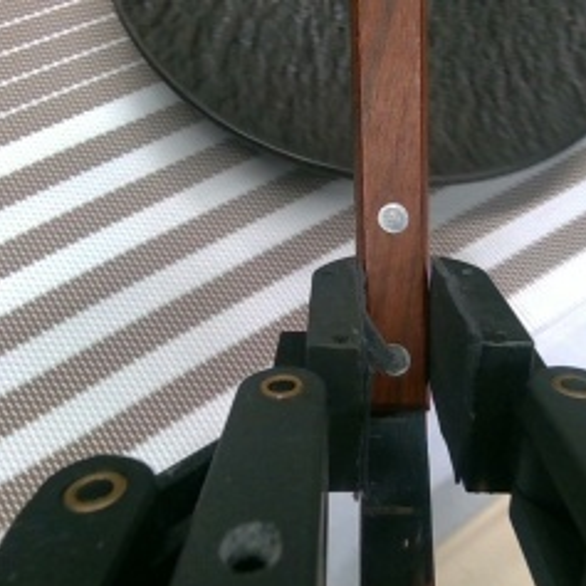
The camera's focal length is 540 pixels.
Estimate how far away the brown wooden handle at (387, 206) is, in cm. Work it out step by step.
True size ≈ 1.2 cm
Edges: (357, 206), (426, 206)
Size in the image = 426 - 357 = 69 px
Depth = focal length · true size / size in the image = 540 · 1.2 / 69 = 9.4 cm
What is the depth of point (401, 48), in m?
0.096
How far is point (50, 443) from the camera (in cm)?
15.2
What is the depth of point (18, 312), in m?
0.163
